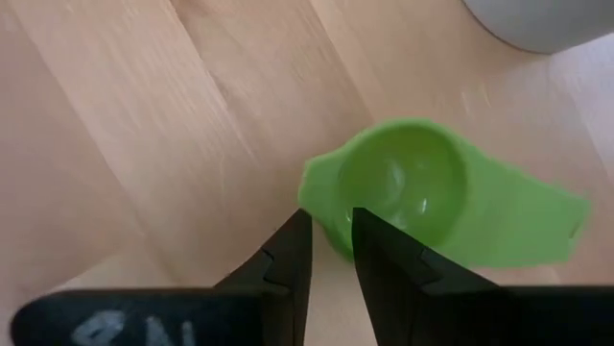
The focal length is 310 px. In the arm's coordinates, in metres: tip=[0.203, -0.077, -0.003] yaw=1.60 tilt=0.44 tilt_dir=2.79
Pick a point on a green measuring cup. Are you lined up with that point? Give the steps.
Green measuring cup: pixel (497, 220)
Where the gripper would land: (337, 224)
Gap right in the picture ≈ 0.058 m
Gap up in the picture ≈ 0.000 m
Picture right, in the arm's axes = (cos(yaw), sin(yaw)) = (cos(1.60), sin(1.60)) = (-0.029, 1.000)
Picture up, in the arm's axes = (-sin(yaw), cos(yaw)) = (-1.000, -0.029)
Move = gap right × picture right + gap up × picture up = 0.058 × (-0.029, 1.000) + 0.000 × (-1.000, -0.029) = (-0.002, 0.058) m
Goal = tip + move = (0.203, -0.077) + (-0.002, 0.058) = (0.201, -0.019) m
Length of the move = √((-0.002)² + 0.058²) = 0.058 m
Lined up (within 0.02 m)? 0.058 ≥ 0.02, so no
